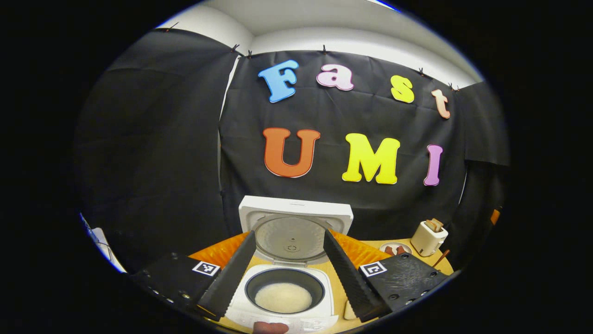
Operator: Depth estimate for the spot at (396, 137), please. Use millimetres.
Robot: The spot at (396, 137) sits about 684 mm away.
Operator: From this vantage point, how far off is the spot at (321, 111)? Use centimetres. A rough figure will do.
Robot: The camera is 75 cm from the spot at (321, 111).
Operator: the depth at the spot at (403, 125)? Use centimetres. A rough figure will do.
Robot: Roughly 67 cm from the viewpoint.
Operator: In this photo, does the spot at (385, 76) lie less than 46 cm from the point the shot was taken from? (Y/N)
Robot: N
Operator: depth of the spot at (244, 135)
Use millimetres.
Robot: Roughly 807 mm from the viewpoint.
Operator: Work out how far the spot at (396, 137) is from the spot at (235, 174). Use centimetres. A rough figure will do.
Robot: Estimated: 98 cm.
